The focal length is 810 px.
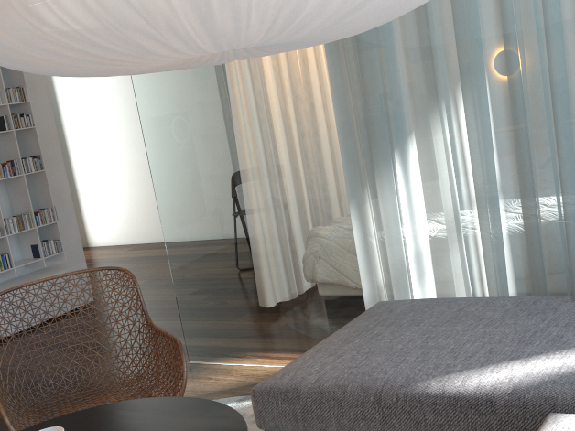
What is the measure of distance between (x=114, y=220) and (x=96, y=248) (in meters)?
0.40

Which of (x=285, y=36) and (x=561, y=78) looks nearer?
(x=285, y=36)

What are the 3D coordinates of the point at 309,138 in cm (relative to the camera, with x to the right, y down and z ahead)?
(10, -35, 365)

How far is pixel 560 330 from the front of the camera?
252 cm

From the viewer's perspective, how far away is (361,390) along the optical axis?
7.94 ft

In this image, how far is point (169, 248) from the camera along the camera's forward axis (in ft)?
14.0

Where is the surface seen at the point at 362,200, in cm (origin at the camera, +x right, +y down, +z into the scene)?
(33, -6, 358)

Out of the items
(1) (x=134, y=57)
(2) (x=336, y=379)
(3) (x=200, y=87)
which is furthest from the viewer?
(3) (x=200, y=87)

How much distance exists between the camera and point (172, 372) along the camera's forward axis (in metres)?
3.26

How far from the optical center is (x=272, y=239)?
12.7ft

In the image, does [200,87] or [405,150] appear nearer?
[405,150]

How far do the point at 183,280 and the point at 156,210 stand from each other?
4.59m

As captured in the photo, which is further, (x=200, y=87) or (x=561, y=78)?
(x=200, y=87)

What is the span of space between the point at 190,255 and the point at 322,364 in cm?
169

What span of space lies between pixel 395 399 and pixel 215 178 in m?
1.92

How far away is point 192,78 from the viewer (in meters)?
3.93

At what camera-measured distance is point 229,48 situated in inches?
81.3

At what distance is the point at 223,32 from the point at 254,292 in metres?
2.27

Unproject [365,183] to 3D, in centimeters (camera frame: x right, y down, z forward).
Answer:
(34, -14, 355)

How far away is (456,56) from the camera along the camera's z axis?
10.5ft

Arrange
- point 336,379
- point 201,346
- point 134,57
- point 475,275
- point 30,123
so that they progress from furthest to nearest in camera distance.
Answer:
point 30,123 > point 201,346 > point 475,275 > point 336,379 > point 134,57

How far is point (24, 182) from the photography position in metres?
6.00

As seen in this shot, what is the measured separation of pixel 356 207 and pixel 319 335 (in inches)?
26.9
